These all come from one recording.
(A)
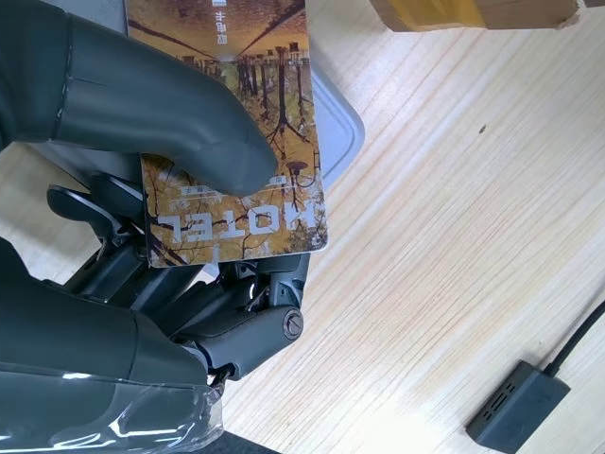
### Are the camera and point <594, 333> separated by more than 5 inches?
yep

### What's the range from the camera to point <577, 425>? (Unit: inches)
13

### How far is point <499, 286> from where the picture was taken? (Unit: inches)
10

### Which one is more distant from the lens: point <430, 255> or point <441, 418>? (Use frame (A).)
point <441, 418>

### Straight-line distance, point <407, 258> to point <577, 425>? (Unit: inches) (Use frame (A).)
9

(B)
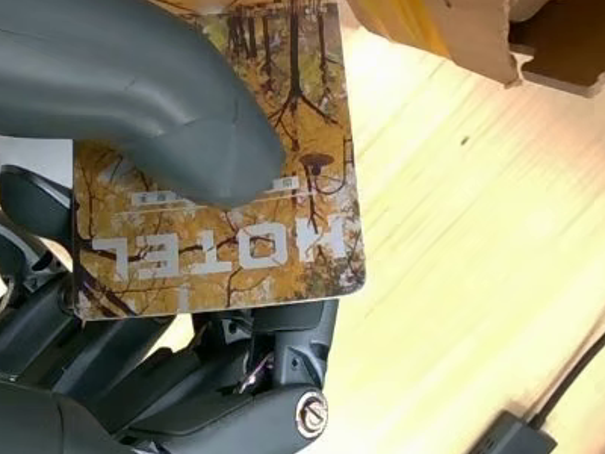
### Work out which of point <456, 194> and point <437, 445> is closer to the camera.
point <456, 194>

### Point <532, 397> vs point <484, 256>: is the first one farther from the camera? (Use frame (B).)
yep

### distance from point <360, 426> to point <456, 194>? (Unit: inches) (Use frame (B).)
5

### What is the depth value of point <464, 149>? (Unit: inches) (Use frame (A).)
8

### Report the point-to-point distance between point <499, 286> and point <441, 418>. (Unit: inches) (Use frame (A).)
4

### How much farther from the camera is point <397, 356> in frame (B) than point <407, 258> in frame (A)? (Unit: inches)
5

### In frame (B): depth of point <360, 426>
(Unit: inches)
14

